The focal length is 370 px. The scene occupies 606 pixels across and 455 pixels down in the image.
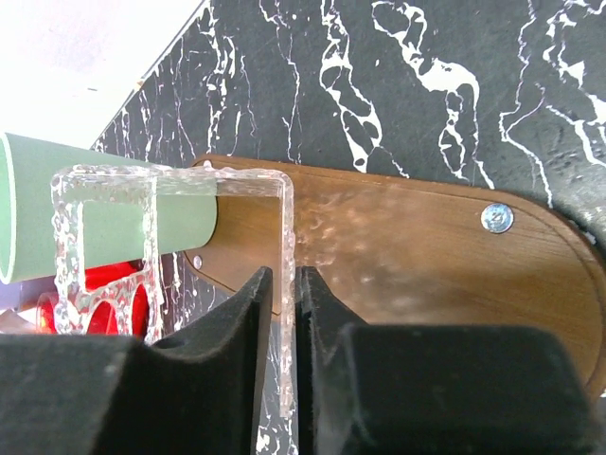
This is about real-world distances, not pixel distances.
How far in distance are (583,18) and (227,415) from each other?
18.7 centimetres

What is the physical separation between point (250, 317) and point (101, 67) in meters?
0.483

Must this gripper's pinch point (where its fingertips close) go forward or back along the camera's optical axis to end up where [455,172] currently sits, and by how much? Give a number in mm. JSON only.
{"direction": "forward", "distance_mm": 32}

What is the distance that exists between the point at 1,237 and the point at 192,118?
0.188m

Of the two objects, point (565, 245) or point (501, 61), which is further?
point (501, 61)

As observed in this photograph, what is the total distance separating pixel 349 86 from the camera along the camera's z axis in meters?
0.226

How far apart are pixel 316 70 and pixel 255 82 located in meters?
0.066

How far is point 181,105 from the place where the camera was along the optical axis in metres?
0.376

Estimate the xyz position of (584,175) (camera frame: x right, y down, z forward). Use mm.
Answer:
(111, -22, 146)

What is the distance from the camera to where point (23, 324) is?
20.58 inches

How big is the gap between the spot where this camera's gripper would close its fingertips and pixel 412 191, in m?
0.070

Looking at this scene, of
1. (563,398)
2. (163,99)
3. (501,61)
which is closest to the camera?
(563,398)

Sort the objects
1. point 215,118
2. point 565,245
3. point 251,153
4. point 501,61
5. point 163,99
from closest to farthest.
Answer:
point 565,245
point 501,61
point 251,153
point 215,118
point 163,99

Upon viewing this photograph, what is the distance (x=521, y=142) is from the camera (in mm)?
161

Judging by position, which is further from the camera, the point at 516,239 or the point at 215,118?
the point at 215,118

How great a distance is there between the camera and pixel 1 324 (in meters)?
0.503

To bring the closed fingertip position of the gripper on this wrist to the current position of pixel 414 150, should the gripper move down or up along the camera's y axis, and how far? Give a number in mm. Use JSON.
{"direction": "up", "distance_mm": 60}

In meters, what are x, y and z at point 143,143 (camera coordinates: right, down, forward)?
(-0.193, -0.105, 0.445)

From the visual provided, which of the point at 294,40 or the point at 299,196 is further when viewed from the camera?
the point at 294,40

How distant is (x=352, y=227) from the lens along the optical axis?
0.636 feet

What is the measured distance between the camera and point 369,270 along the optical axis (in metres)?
0.187

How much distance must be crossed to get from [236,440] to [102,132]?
58.2 cm

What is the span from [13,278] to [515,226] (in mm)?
245

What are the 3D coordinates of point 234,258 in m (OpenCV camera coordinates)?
(-0.050, 0.020, 0.271)

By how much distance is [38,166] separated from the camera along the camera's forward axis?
196mm

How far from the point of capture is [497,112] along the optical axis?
0.167 meters

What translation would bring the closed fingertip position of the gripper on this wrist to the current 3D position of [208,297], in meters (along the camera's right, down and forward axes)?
(-0.081, 0.045, 0.198)
